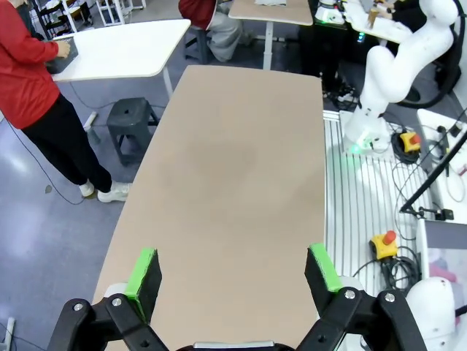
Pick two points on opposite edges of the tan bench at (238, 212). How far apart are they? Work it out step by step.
Real size ≈ 59.6 cm
Opposite edges: (127, 201), (324, 221)
Apparent size = sqrt((324 - 127)^2 + (221 - 201)^2) = 198 px
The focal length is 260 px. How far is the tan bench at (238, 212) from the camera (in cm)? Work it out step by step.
Distance from the camera = focal length * real size / apparent size = 260 * 59.6 / 198 = 78.3 cm
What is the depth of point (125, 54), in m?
1.242
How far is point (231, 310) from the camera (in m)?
0.610
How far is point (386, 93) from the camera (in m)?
0.736
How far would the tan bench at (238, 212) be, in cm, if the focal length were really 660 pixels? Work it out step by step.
Distance from the camera = focal length * real size / apparent size = 660 * 59.6 / 198 = 198.7 cm
